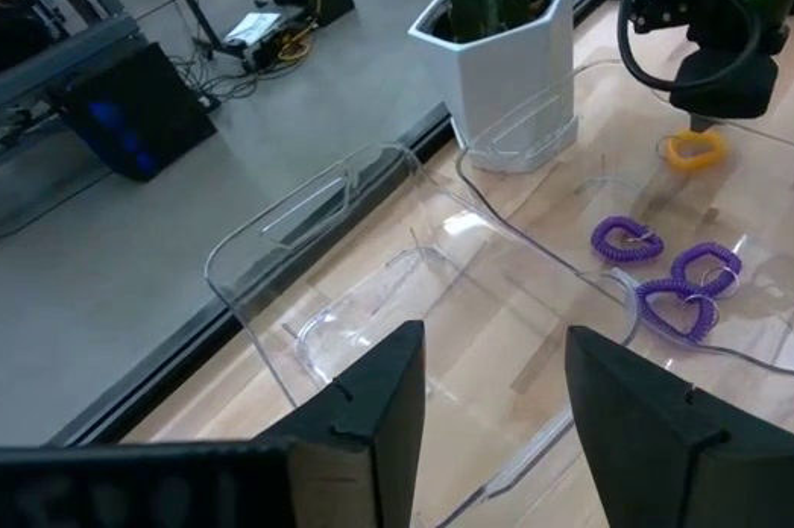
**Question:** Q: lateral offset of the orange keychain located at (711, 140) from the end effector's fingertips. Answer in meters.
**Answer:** 0.220 to the right

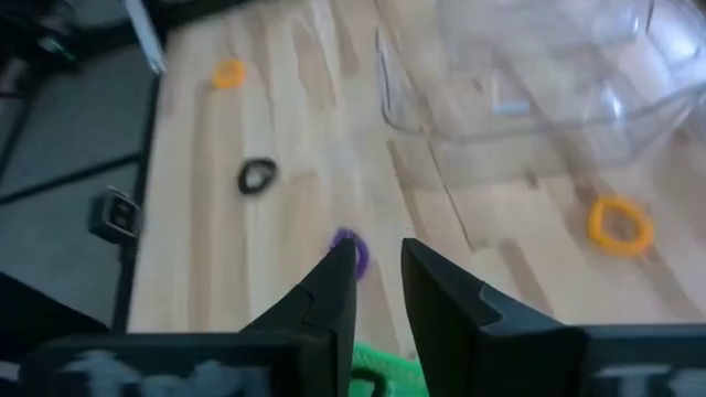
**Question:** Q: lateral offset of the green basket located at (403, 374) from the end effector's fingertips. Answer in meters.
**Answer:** 0.028 to the right

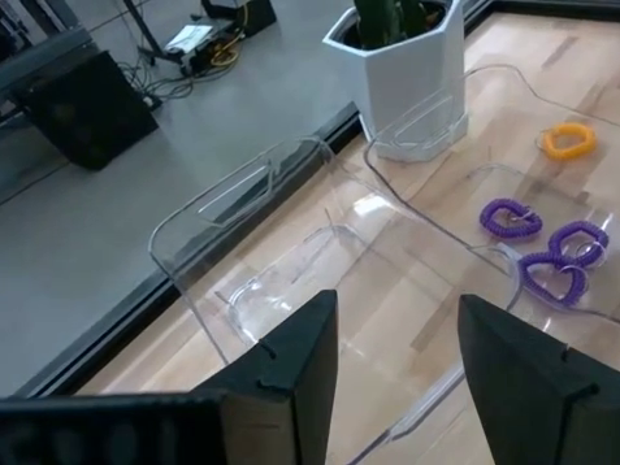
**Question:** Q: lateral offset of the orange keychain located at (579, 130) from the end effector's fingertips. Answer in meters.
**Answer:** 0.217 to the right

